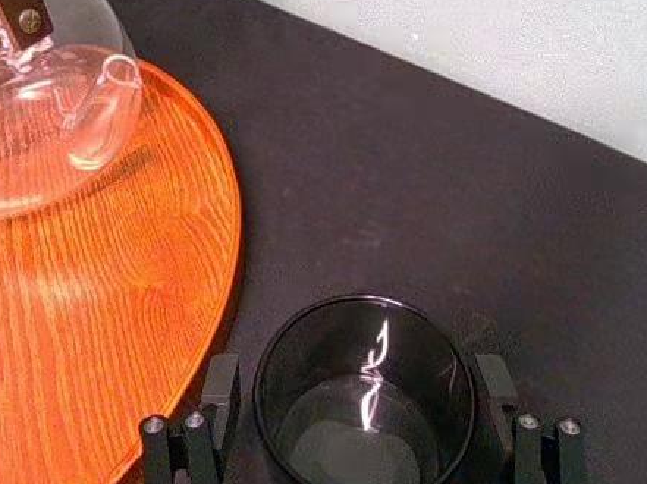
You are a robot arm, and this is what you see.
**What distance is the round wooden tray from the camera at in centimeters? Format: JSON**
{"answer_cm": 24.1}

**How wide is the spout, so I know how far to open the claw in centimeters? Format: JSON**
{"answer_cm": 2.4}

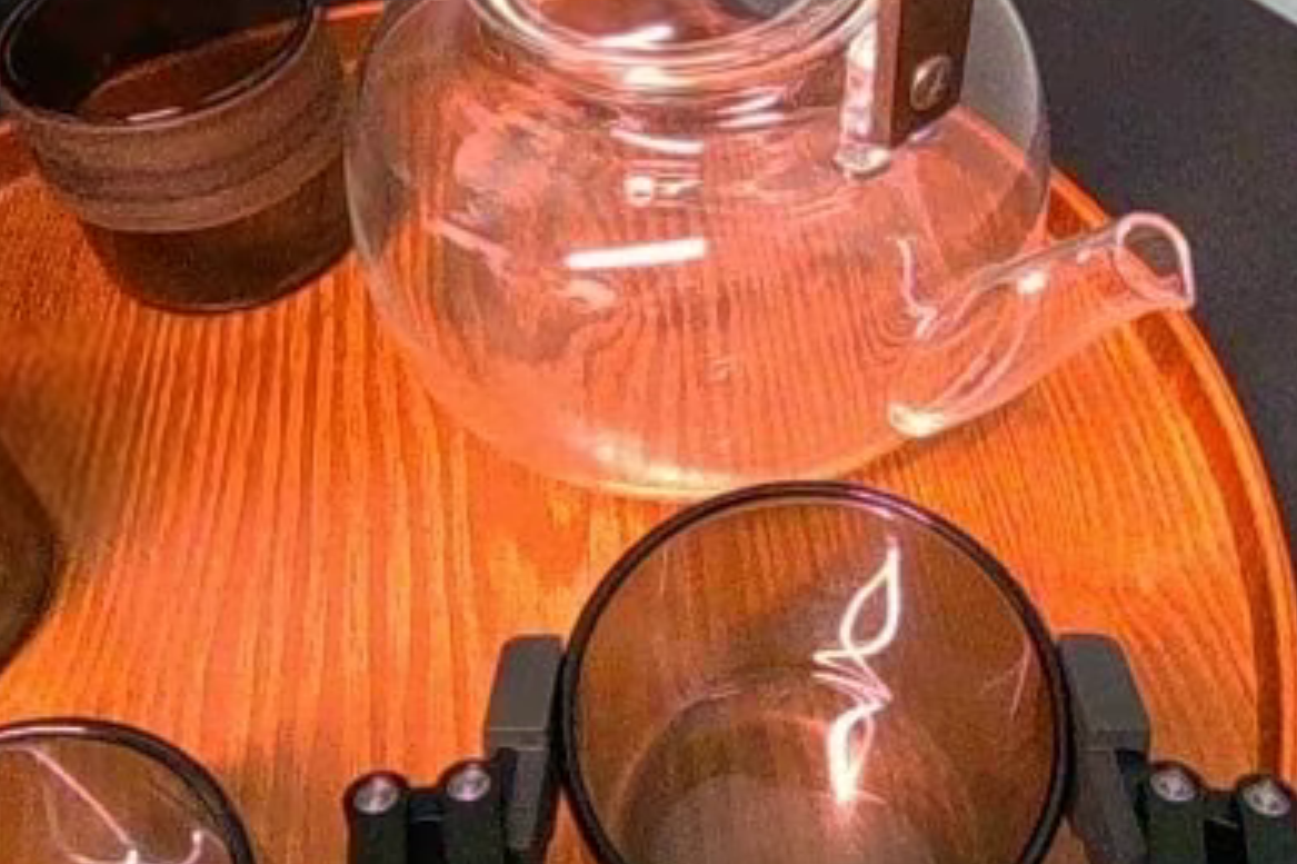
**What distance is the round wooden tray from the camera at in centimeters? Format: JSON**
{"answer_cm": 25.8}

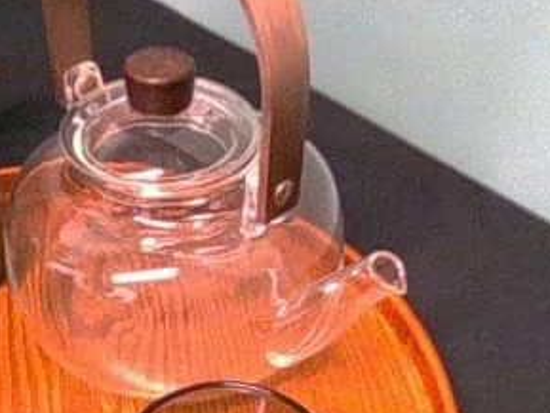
**What distance is the spout from the camera at in centimeters? Format: JSON**
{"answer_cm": 27.0}

